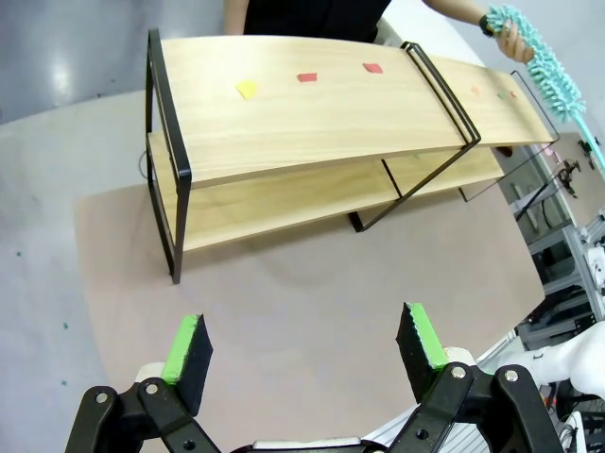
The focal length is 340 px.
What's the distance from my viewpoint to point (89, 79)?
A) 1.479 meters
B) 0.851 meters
A
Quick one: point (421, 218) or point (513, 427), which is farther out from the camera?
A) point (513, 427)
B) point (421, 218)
B
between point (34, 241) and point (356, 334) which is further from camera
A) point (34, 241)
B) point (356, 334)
A
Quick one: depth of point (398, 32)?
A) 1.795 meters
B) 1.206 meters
B
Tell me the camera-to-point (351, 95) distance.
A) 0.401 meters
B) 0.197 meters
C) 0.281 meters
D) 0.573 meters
A
